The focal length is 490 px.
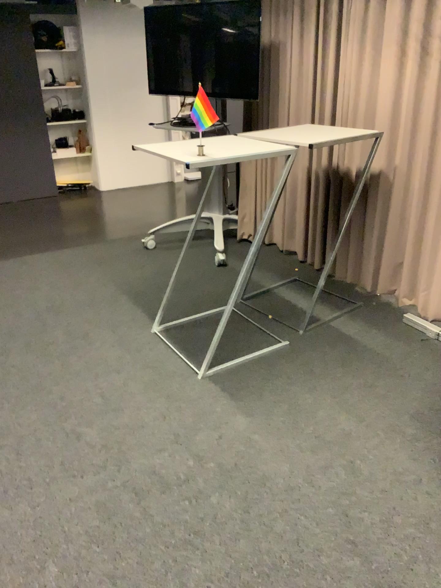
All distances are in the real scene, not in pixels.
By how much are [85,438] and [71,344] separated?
84 cm

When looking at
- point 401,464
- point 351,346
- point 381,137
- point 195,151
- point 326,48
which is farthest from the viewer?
point 326,48

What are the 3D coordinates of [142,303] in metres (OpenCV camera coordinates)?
(-0.52, 0.11, 3.31)

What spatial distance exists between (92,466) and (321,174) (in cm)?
248

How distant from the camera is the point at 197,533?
168 centimetres

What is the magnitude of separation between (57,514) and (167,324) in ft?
4.61

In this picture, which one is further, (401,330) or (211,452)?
(401,330)

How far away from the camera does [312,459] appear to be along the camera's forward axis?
198cm

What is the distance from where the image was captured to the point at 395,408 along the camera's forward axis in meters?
2.25

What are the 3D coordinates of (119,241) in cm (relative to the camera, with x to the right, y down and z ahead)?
(-92, -43, 452)

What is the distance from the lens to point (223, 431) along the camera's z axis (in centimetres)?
215

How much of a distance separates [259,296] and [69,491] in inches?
73.4

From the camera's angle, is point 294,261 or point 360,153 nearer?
point 360,153

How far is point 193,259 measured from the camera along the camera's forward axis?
13.2 ft

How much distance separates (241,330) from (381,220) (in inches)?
45.9

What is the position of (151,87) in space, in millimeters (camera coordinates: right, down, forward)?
(-569, -1678, 4105)

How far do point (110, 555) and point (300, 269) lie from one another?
8.55ft

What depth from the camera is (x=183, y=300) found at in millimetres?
3299

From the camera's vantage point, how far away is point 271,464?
1.96m

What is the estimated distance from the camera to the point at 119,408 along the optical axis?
7.56 feet

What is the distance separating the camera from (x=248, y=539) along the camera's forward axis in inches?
64.9

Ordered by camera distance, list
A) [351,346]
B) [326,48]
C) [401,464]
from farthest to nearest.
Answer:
[326,48] > [351,346] > [401,464]

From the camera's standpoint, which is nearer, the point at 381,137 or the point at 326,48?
the point at 381,137
